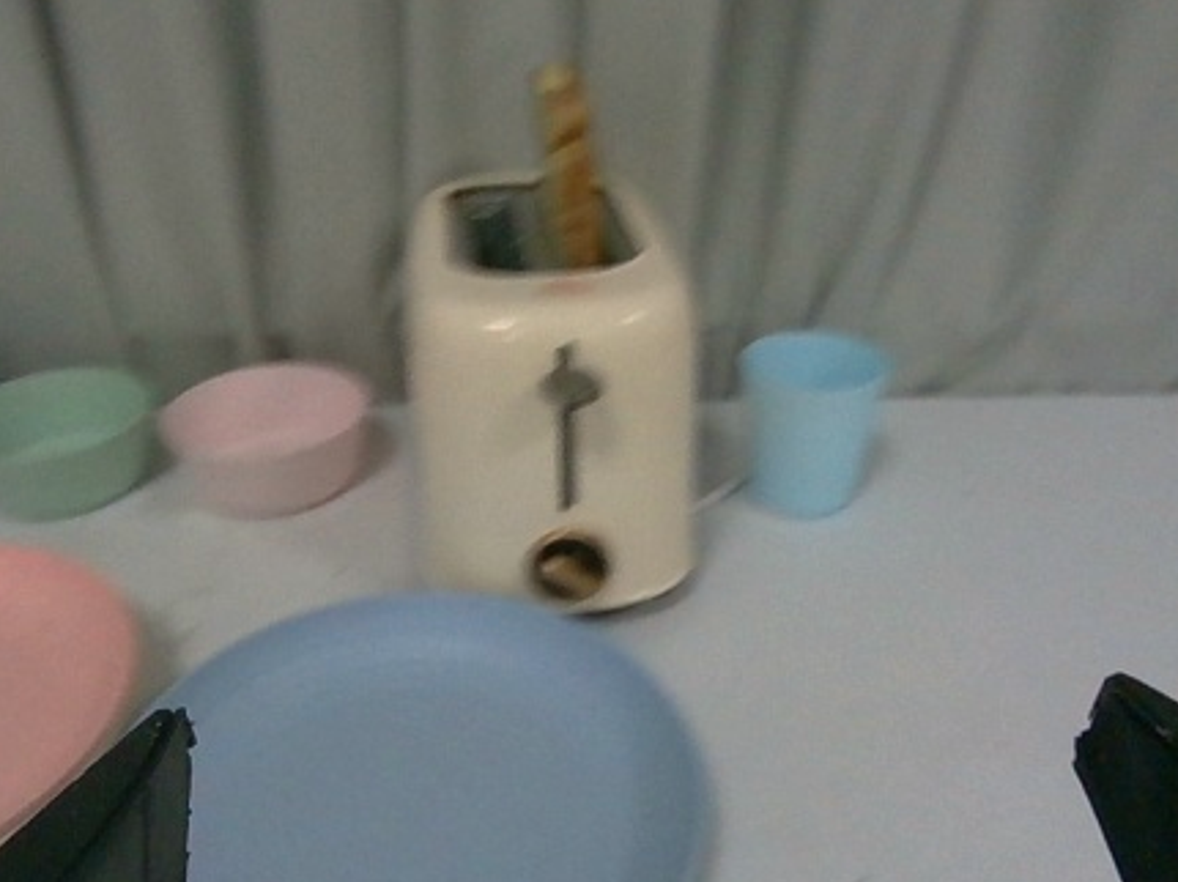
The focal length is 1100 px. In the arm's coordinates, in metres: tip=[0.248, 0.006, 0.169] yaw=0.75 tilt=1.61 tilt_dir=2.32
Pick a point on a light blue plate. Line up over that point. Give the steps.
Light blue plate: at (450, 792)
Where the gripper would land: below the picture
Offset right in the picture ≈ -0.036 m
Offset up in the picture ≈ 0.246 m
Picture right, in the arm's axes = (cos(yaw), sin(yaw)) = (cos(0.75), sin(0.75)) = (0.732, 0.682)
Picture up, in the arm's axes = (-sin(yaw), cos(yaw)) = (-0.682, 0.732)
Move = offset right * picture right + offset up * picture up = -0.036 * (0.732, 0.682) + 0.246 * (-0.682, 0.732) = (-0.194, 0.156) m
Goal = tip + move = (0.248, 0.006) + (-0.194, 0.156) = (0.054, 0.162) m
Length of the move = sqrt((-0.194)^2 + 0.156^2) = 0.249 m
Lined up before moving (within 0.02 m)? 0.249 >= 0.02, so no
